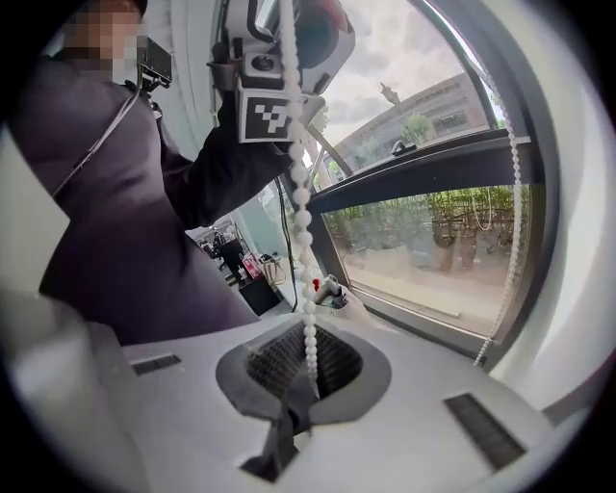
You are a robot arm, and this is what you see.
sensor-to-point at <333, 304> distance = 666 mm.
distance from camera to the point at <357, 154> = 704 mm.
viewer distance to the point at <354, 171> = 806 mm.
